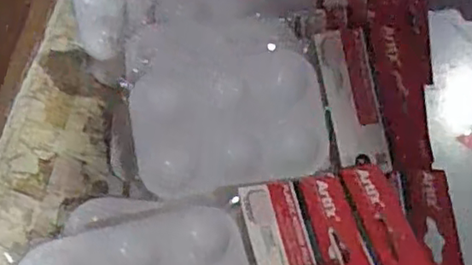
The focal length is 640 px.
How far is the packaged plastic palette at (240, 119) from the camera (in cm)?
45.1
